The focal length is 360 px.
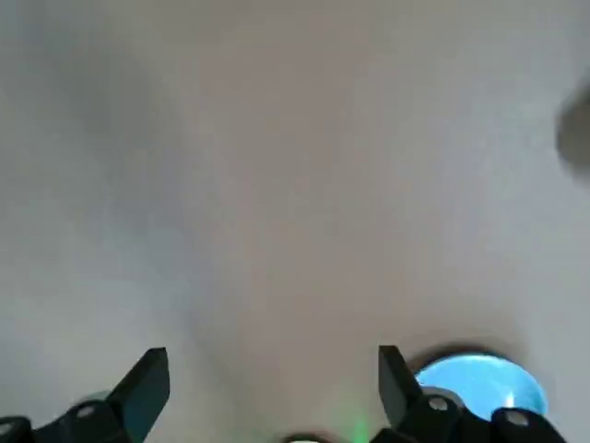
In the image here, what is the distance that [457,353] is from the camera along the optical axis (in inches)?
19.99

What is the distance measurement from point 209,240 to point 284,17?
301mm

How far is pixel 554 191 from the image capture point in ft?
1.39

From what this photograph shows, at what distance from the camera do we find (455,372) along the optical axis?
20.05 inches

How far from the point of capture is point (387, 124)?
42.6 cm

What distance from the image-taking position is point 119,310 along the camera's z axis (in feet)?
1.87

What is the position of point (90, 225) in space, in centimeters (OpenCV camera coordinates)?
(-30.7, 0.4, 52.9)

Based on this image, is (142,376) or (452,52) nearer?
(142,376)

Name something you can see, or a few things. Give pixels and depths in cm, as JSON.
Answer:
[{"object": "blue plate", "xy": [479, 383], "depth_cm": 51.6}]

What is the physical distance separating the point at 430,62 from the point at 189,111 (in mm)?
296

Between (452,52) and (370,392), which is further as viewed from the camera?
(370,392)

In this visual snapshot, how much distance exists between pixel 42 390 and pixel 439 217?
748 millimetres

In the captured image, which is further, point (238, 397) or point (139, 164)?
point (238, 397)

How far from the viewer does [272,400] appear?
0.58 metres

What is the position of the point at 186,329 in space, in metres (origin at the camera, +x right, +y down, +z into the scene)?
(-0.173, 0.169, 0.563)

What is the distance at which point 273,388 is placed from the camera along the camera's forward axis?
0.57m

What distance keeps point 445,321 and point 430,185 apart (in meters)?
0.20

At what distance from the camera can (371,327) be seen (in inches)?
20.23
